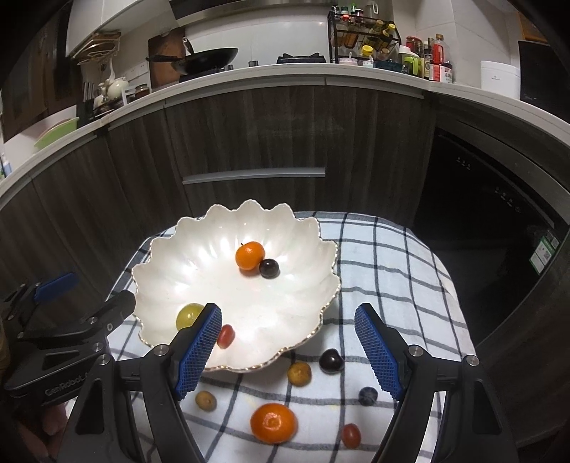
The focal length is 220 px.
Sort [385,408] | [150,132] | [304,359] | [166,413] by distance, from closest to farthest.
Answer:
[166,413], [385,408], [304,359], [150,132]

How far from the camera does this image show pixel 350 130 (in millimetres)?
661

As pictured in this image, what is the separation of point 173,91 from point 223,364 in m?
0.829

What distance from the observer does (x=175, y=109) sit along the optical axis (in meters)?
0.620

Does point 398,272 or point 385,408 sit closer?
point 385,408

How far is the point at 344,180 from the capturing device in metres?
0.794

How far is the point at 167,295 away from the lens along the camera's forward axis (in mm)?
287

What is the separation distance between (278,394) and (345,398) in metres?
0.074

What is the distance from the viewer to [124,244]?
897 millimetres

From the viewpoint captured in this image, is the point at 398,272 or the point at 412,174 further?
the point at 412,174

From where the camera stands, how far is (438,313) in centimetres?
24.6

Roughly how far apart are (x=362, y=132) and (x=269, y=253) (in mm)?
583

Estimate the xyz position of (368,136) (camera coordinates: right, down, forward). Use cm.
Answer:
(28.3, -38.1, 66.9)

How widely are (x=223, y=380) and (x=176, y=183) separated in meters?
0.859

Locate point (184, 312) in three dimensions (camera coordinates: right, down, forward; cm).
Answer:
(-11.9, 7.8, 22.6)

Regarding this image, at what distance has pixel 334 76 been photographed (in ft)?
1.769

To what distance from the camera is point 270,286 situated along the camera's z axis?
31.0 centimetres

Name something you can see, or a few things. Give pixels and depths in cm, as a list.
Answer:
- dark grape [268, 268]: 31.3 cm
- orange mandarin [250, 255]: 30.8 cm
- green plum [189, 314]: 22.5 cm
- dark plum [330, 360]: 21.0 cm
- white scalloped bowl [292, 306]: 28.0 cm
- cloth [392, 271]: 31.6 cm
